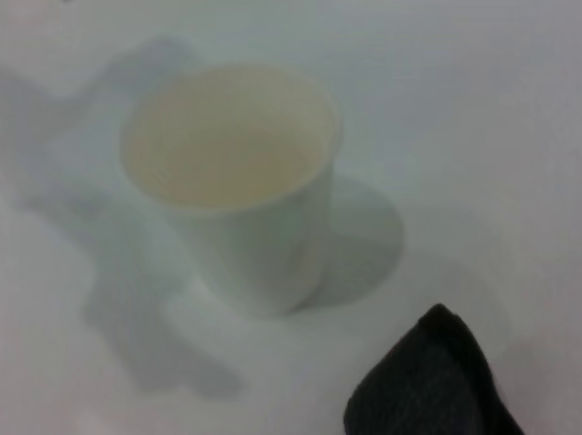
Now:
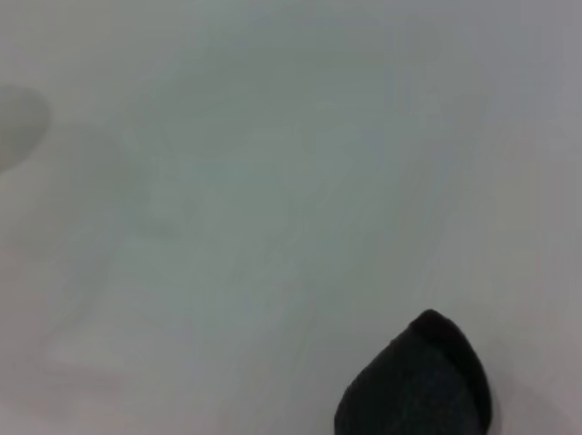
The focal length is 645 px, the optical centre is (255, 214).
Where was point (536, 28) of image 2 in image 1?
out of view
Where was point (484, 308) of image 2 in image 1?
out of view
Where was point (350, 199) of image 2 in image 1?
out of view
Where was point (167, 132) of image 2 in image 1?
[558, 295]
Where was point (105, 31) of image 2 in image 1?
[459, 119]
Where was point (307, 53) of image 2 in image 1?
out of view
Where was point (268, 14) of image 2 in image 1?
out of view
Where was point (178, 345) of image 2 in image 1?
out of view
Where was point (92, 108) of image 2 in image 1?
[446, 229]
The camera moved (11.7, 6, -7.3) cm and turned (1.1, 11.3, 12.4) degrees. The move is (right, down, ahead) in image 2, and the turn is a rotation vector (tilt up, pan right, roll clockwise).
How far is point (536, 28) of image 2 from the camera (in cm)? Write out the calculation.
In image 1: out of view, so can't triangulate
Depth by eye ≈ 35.2 cm
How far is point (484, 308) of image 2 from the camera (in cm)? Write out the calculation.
In image 1: out of view, so can't triangulate
Depth by eye ≈ 26.0 cm
